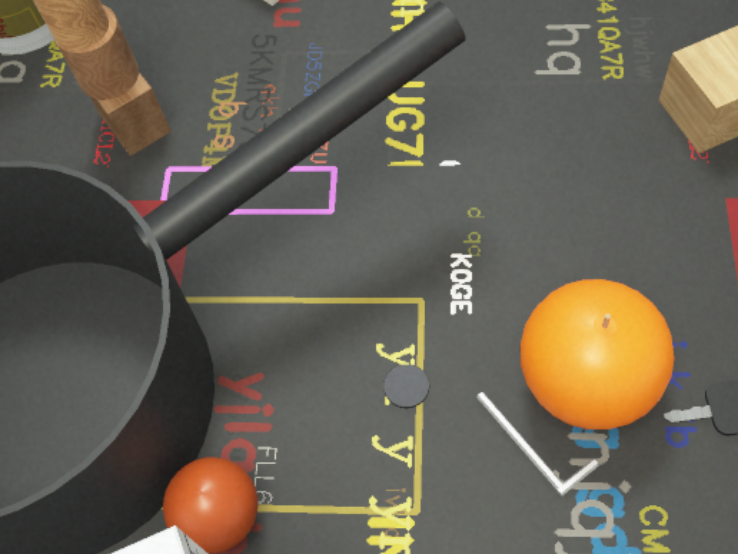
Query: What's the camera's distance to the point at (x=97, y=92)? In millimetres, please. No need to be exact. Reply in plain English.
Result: Depth: 524 millimetres.
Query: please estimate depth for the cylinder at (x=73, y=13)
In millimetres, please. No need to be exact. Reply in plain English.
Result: It's roughly 474 millimetres from the lens.
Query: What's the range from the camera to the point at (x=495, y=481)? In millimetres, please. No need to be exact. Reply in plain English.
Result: I'd estimate 459 millimetres.
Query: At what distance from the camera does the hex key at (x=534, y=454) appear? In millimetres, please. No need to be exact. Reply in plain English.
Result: 459 millimetres, roughly.
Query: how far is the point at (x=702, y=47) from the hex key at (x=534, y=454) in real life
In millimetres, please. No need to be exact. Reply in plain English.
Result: ~237 millimetres
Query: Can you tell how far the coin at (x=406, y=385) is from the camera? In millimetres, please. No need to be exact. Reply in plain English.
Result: It's roughly 482 millimetres from the lens.
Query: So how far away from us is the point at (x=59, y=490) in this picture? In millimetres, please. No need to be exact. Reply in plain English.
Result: 378 millimetres from the camera.
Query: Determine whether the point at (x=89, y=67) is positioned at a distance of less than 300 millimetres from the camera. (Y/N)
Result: N
